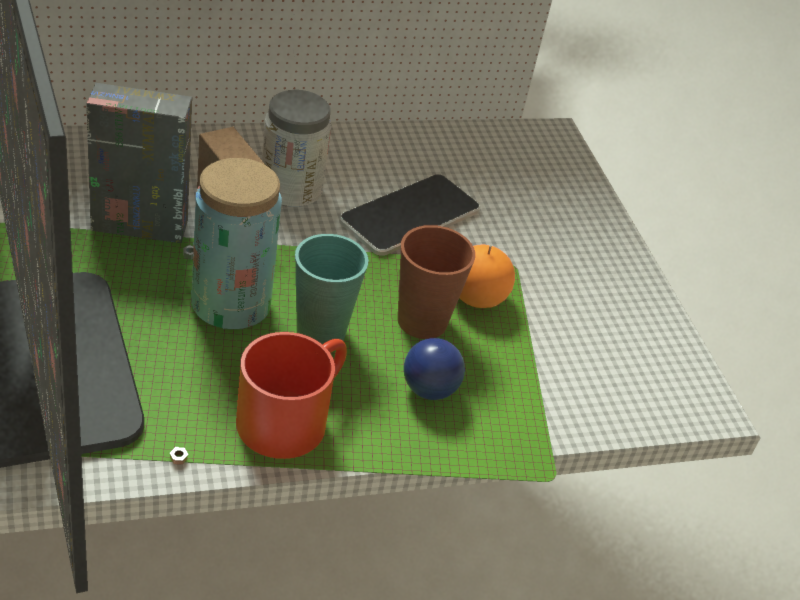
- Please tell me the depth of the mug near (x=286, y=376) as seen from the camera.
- 106.6 cm, roughly.
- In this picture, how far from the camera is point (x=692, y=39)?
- The depth is 333.9 cm.
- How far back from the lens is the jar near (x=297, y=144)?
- 122.1 cm.
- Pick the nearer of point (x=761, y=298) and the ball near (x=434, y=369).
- Pretty sure it's the ball near (x=434, y=369).
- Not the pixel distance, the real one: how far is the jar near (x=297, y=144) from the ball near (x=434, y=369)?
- ~30.5 cm
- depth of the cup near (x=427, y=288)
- The depth is 110.7 cm.
